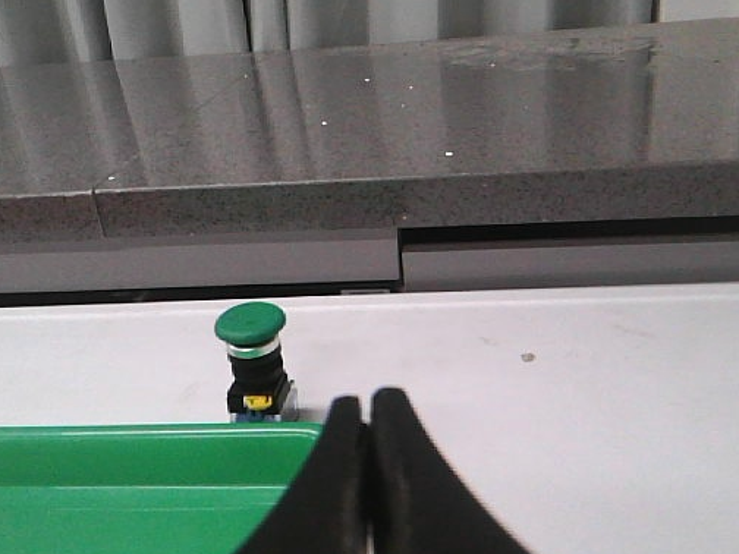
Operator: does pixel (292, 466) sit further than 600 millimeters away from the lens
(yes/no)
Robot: No
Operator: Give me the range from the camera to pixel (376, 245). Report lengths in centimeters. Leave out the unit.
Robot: 55.2
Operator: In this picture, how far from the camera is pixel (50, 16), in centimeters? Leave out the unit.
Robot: 104.9
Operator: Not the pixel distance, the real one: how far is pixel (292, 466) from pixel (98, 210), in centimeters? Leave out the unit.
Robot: 27.3
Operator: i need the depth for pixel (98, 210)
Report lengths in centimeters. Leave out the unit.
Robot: 54.1
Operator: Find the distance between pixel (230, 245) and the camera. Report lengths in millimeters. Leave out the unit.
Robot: 558
